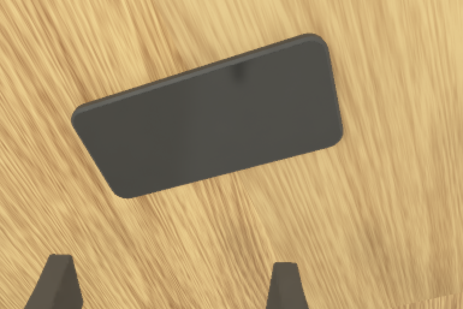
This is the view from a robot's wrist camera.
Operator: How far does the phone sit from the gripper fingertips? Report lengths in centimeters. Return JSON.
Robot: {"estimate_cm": 9.6}
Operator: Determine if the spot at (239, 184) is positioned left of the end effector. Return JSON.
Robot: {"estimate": false}
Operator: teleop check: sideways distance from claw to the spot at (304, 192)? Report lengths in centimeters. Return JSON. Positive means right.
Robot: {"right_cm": 7.3}
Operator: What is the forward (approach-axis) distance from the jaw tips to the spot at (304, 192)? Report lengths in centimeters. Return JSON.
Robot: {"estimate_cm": 10.3}
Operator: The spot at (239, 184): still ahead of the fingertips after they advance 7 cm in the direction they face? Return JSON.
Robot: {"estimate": true}
